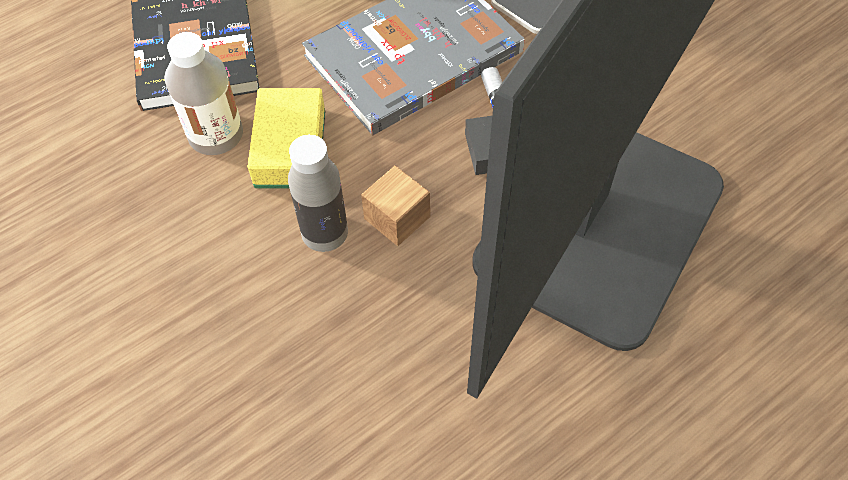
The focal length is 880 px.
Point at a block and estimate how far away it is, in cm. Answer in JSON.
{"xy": [396, 205], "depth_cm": 77.6}
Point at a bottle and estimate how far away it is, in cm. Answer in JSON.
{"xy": [202, 96], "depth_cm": 78.7}
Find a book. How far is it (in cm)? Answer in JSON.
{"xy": [409, 55], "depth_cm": 89.9}
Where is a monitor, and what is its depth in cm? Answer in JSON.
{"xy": [564, 170], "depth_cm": 48.7}
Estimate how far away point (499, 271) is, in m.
0.454
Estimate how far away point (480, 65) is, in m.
0.896
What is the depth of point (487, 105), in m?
0.889
